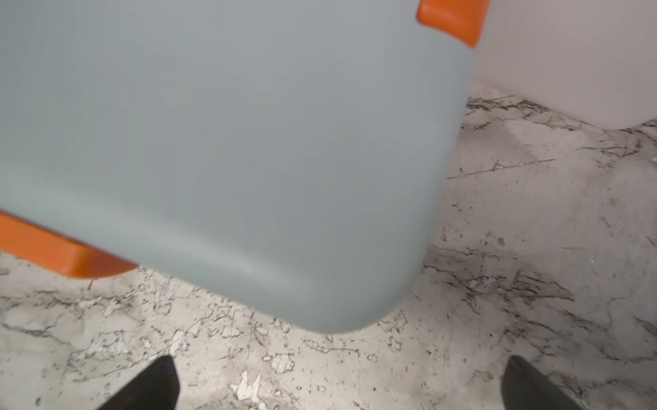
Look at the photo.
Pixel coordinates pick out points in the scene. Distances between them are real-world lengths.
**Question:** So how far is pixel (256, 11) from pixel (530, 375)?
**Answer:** 0.112 metres.

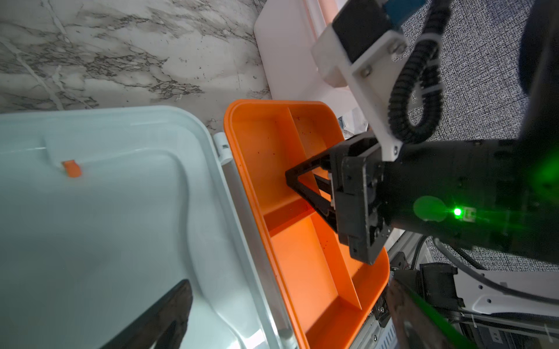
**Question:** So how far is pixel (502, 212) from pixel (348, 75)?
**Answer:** 0.096 metres.

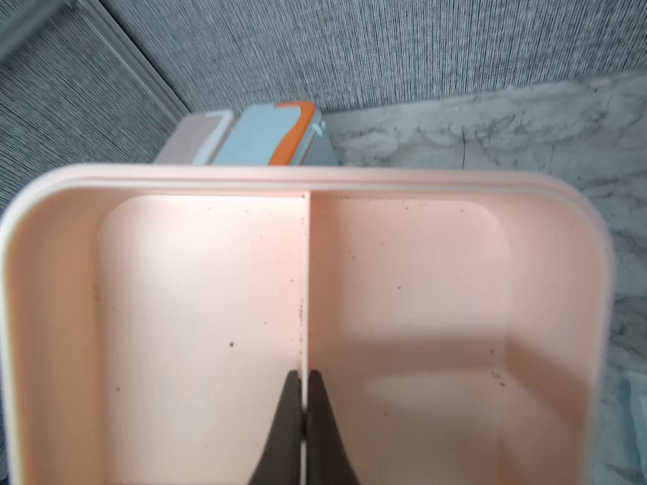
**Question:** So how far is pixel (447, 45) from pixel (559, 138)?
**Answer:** 0.220 metres.

